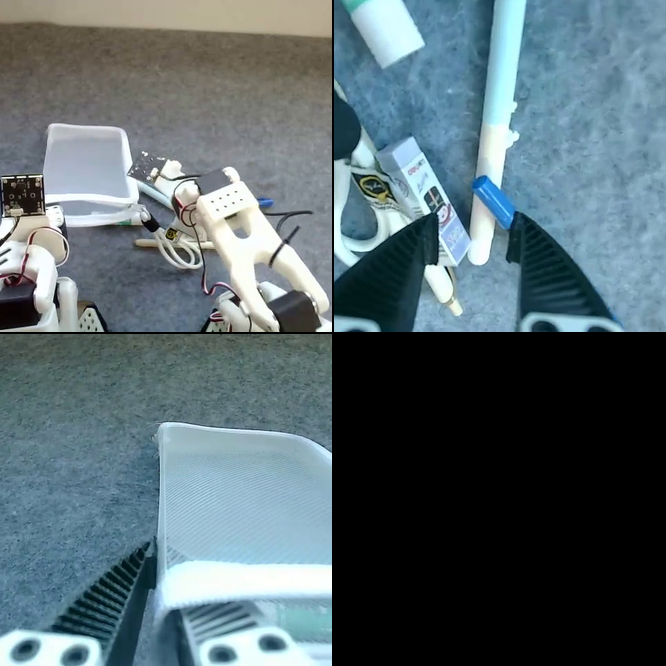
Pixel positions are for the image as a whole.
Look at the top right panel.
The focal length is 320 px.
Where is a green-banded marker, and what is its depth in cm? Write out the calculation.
Pixel: (379, 22)
Edges: (358, 30), (404, 6)
Span in pixels = sqrt((404 - 358)^2 + (30 - 6)^2) = 52 px
Actual span: about 1.9 cm
Depth = focal length * actual span / span in pixels = 320 * 1.9 / 52 = 11.7 cm
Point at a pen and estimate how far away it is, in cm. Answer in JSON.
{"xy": [501, 76], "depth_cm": 13.0}
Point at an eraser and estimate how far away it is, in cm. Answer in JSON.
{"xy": [421, 196], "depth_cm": 13.3}
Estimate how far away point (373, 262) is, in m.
0.097
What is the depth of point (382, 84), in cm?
13.7
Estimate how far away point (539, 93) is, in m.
0.141
